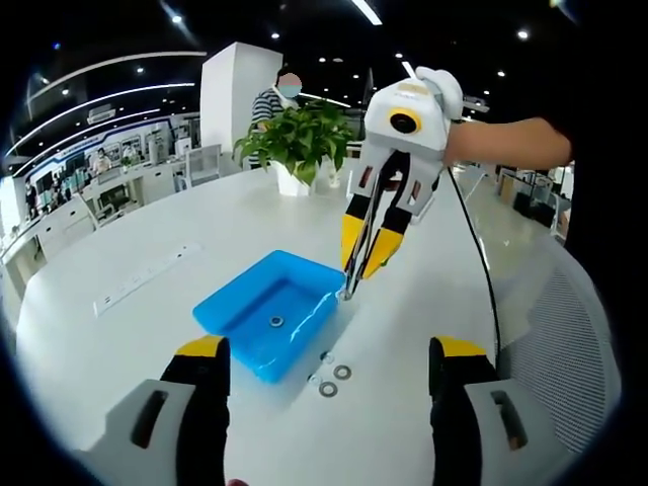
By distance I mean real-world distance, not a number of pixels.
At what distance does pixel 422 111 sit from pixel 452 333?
0.906 feet

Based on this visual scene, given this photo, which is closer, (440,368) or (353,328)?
(440,368)

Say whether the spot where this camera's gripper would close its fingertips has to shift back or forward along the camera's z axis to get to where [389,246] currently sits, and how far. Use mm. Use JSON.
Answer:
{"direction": "forward", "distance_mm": 59}

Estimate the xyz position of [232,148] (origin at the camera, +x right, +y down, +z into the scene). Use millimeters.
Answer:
(-1373, -1362, 2622)

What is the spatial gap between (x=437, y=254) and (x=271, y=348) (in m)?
0.384

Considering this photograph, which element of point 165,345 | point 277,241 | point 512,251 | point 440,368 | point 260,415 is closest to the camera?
point 440,368

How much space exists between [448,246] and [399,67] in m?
4.688

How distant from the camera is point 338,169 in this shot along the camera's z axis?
716 mm

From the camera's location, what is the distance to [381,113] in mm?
149

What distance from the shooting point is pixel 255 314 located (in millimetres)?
272

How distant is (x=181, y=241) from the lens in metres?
0.432

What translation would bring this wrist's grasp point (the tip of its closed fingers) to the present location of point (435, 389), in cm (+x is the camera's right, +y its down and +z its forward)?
(4.3, 0.5, -4.7)

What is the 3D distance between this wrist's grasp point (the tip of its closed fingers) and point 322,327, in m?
0.156

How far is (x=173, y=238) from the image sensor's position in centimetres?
44.5

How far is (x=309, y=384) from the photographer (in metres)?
0.192

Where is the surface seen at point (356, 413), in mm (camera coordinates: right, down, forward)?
(28, 169, 162)

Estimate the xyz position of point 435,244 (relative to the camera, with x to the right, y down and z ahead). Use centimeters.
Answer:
(25.8, 0.2, 46.9)

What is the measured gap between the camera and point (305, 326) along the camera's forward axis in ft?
0.700

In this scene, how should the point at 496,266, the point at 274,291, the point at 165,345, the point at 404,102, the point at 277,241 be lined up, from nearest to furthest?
the point at 404,102 → the point at 165,345 → the point at 274,291 → the point at 277,241 → the point at 496,266

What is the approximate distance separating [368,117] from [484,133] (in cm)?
17.5

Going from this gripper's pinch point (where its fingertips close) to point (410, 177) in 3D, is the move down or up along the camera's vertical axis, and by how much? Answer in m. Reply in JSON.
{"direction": "up", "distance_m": 0.120}

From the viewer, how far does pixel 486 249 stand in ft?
6.783

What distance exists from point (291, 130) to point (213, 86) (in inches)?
127.75

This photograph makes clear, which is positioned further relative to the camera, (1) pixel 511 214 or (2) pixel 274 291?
(1) pixel 511 214

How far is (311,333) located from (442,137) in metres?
0.244

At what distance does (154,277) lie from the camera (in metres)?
0.310

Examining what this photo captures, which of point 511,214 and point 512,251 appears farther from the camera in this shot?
point 511,214
